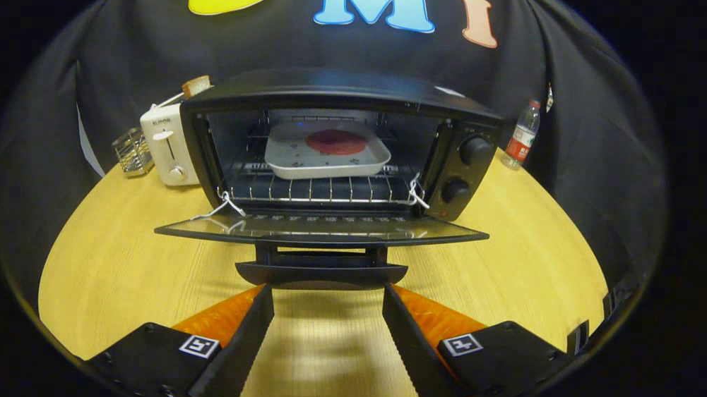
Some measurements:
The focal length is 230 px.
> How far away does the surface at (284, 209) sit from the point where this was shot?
23.1cm
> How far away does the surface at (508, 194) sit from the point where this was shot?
38.1cm
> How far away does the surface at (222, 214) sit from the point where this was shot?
19.9cm
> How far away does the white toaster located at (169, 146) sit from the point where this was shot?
20.6cm
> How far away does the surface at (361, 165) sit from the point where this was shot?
26.3cm
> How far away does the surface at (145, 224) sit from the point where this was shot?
19.3cm
